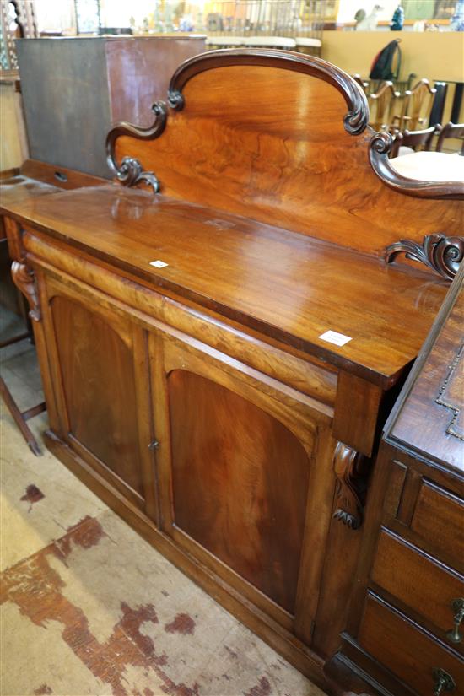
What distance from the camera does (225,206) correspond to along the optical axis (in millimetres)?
1634

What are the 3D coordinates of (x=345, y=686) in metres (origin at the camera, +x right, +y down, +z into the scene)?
(0.23, 0.69, 1.11)

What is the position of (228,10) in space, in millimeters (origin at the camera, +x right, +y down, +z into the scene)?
(-48, -4306, 6914)

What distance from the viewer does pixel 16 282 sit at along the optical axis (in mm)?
1821

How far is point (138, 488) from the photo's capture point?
5.82 ft

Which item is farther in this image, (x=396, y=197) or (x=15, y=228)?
(x=15, y=228)

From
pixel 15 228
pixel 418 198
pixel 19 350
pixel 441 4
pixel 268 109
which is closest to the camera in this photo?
pixel 418 198

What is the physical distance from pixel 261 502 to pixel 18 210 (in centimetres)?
113

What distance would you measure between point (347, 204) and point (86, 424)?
1.17 m

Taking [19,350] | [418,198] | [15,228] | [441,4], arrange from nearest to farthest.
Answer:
[418,198] < [15,228] < [19,350] < [441,4]

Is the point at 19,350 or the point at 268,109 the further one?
the point at 19,350

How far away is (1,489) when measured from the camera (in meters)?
2.04

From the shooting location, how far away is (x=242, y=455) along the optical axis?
1309mm

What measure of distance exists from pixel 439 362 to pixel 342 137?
0.70 meters

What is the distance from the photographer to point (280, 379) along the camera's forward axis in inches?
43.2

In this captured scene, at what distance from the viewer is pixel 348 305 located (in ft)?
3.54

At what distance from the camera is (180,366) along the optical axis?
1348mm

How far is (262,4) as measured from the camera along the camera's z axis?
264 inches

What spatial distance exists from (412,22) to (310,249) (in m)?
7.08

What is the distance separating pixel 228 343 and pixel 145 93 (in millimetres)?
1484

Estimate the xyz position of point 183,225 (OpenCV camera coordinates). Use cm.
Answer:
(-14, -35, 154)

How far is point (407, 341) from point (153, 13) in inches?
287

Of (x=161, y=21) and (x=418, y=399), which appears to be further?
(x=161, y=21)
